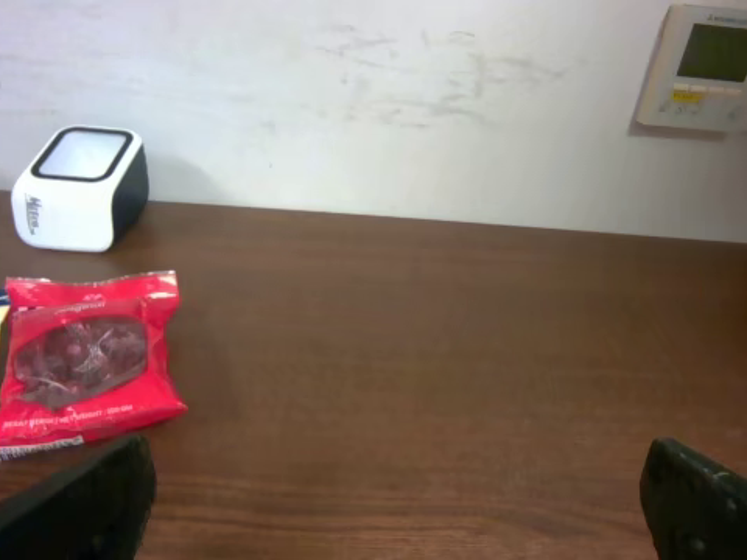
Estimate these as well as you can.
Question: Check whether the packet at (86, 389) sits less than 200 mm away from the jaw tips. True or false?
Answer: False.

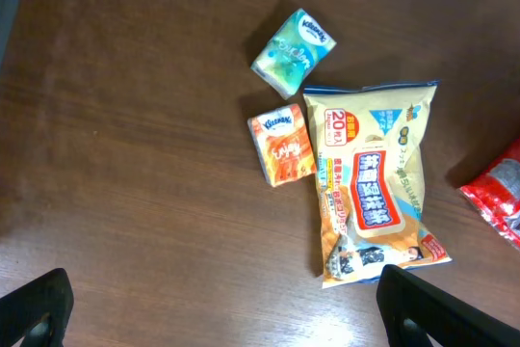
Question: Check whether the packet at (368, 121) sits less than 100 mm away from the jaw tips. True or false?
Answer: False.

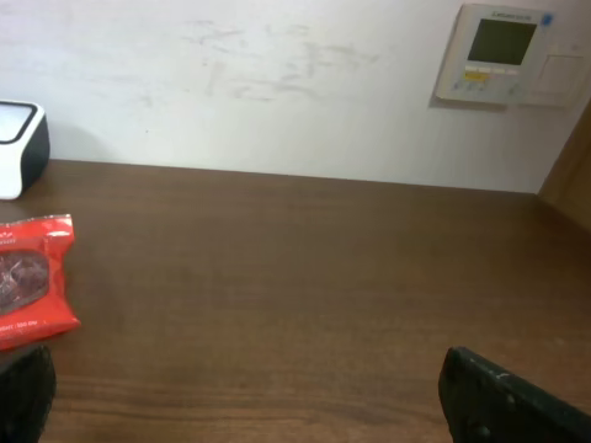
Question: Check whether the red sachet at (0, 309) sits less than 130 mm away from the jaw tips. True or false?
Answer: False.

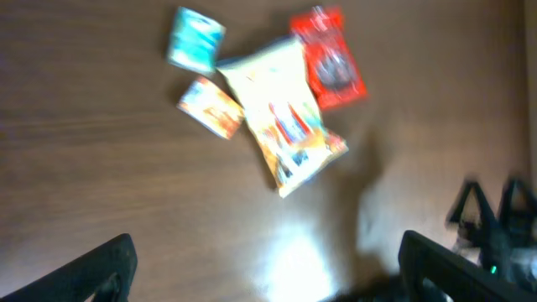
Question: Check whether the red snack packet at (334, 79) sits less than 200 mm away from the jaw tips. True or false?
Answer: False.

